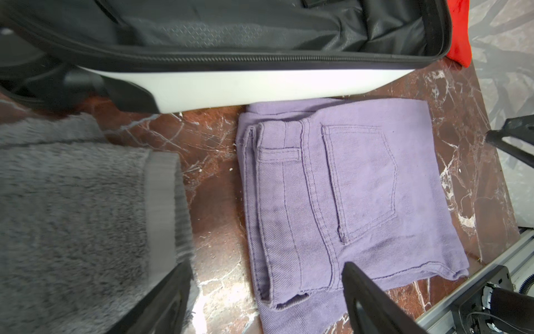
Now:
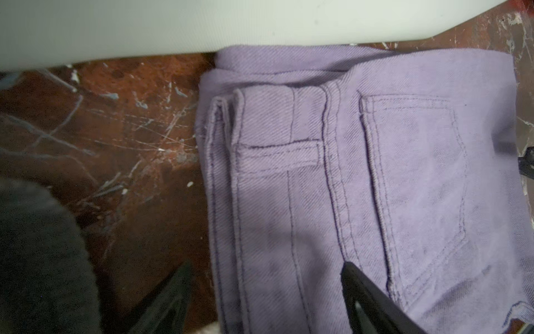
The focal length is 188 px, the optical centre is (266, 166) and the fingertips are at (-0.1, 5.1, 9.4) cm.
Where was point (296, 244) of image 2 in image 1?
[286, 200]
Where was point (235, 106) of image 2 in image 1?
[259, 130]
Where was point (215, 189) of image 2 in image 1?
[246, 169]
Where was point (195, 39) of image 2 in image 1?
[237, 99]
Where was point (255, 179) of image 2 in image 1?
[267, 164]
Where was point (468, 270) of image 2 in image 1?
[394, 232]
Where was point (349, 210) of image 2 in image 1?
[316, 186]
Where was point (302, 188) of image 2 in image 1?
[290, 172]
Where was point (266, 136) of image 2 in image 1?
[272, 144]
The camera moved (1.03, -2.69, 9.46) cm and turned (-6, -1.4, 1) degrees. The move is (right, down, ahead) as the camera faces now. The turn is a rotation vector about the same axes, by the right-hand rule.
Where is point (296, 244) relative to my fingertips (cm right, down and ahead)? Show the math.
Match in image 1: (286, 200)
Lens distortion: small
Without the rotation = (286, 200) rotated by (6, 1.4, -1) degrees = (291, 180)
Disparity in y = 180 - 244 = -64 px
Pixels from centre = 180 - 166 = 14 px
Depth = (focal length · move down - pixels from centre · move ahead) / disparity = (188 · (-2.69) - 14 · 9.46) / (-64) = (-505.72 - 132.44) / (-64) = -638.16 / (-64) = 10.0 cm
Right of the camera ≈ 1.6 cm
Down from the camera ≈ 3.9 cm
Offset = (right, down, depth) - fingertips = (1.6, 3.9, 10.0) - (-0.1, 5.1, 9.4) = (1.7, -1.2, 0.6) cm
If I closed now, would that point be between the fingertips? maybe
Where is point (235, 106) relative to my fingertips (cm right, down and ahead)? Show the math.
Match in image 1: (259, 130)
Lens distortion: small
Without the rotation = (259, 130) rotated by (6, 1.4, -1) degrees = (263, 109)
Disparity in x = 263 - 235 = 28 px
Pixels from centre = 263 - 266 = -3 px
Depth = (focal length · move right - pixels from centre · move ahead) / disparity = (188 · 1.03 - (-3) · 9.46) / 28 = (193.64 - (-28.38)) / 28 = 222.02 / 28 = 7.9 cm
Right of the camera = (x - centre x) · depth / focal length = (235 - 266) · 7.9 / 188 = -1.3 cm
Down from the camera = (y - centre y) · depth / focal length = (106 - 166) · 7.9 / 188 = -2.5 cm
Offset = (right, down, depth) - fingertips = (-1.3, -2.5, 7.9) - (-0.1, 5.1, 9.4) = (-1.2, -7.6, -1.5) cm
If I closed now, would that point be between the fingertips? no
